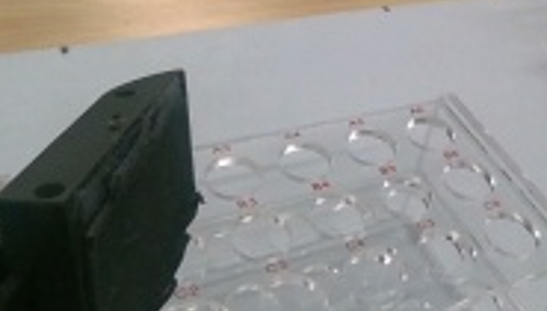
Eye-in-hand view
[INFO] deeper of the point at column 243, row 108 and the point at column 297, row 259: the point at column 243, row 108
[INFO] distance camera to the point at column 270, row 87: 35 cm
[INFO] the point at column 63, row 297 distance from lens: 7 cm
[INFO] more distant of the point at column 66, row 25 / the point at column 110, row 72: the point at column 66, row 25
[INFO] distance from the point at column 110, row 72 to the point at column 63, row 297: 29 cm
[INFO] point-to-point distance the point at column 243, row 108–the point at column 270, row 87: 2 cm
